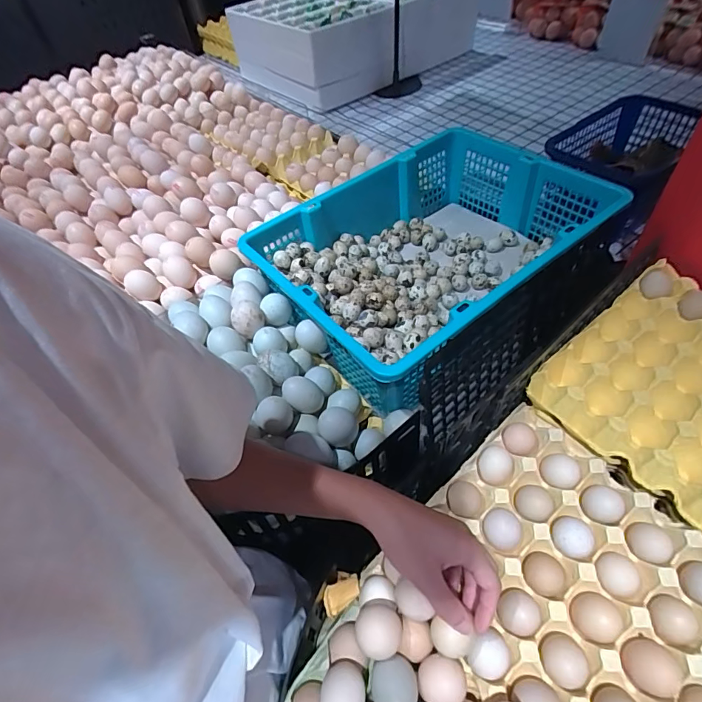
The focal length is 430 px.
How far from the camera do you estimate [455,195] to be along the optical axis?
2.823ft

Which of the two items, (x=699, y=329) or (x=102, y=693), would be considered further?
(x=699, y=329)

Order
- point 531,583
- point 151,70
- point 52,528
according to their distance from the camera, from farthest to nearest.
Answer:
point 151,70 → point 531,583 → point 52,528

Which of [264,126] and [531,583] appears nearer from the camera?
[531,583]

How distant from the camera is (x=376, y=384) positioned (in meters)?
0.550

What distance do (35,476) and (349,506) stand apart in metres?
0.236

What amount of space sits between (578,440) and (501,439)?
8.5 centimetres

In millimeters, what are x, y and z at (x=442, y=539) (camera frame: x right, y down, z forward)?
(72, 148, 340)

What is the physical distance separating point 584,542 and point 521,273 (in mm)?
302

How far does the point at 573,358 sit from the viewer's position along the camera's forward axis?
51.6cm

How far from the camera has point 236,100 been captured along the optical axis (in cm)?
117.8

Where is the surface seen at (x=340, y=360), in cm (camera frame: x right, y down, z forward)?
(-1.5, 1.4, 61.2)

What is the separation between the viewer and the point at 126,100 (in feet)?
3.647

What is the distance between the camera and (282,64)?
1.117 meters

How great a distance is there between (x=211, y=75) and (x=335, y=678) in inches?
53.97

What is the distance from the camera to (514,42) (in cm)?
143.2

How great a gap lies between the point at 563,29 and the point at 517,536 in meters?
1.587

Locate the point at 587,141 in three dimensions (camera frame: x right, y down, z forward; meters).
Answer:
(0.459, -0.406, 0.839)

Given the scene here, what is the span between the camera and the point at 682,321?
536 mm

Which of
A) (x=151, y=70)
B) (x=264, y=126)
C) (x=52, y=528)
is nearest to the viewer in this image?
(x=52, y=528)

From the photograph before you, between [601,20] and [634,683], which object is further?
[601,20]

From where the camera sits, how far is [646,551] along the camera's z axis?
0.415 m

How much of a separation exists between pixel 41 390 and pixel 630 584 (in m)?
0.487
